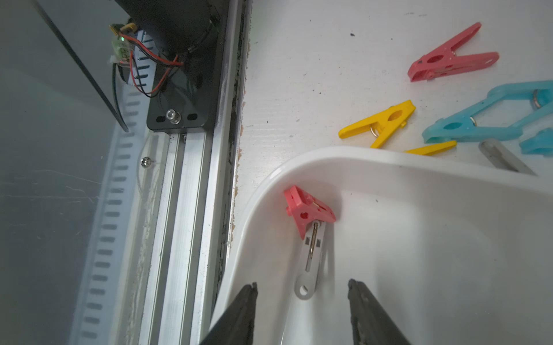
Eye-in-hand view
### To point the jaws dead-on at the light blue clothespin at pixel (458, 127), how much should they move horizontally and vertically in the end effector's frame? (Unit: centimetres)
right: 11.6 cm, up: 5.7 cm

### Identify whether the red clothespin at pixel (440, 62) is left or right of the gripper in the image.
right

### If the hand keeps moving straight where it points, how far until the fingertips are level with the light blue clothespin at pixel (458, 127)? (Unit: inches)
3.0 in

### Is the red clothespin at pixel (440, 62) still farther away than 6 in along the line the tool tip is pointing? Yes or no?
no

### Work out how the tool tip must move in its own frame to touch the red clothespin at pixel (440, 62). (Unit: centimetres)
right: 11.0 cm, up: 9.5 cm, forward: 10.4 cm

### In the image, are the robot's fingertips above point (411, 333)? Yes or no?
yes

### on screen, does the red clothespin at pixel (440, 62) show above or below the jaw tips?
above

